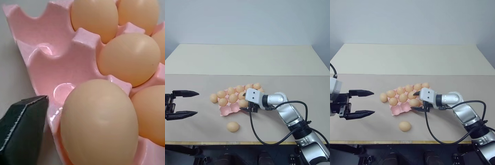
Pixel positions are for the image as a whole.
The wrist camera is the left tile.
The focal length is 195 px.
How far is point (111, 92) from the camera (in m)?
0.10
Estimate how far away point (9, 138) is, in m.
0.06
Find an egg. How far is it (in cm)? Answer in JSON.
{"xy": [100, 127], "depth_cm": 8.8}
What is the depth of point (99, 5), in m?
0.15
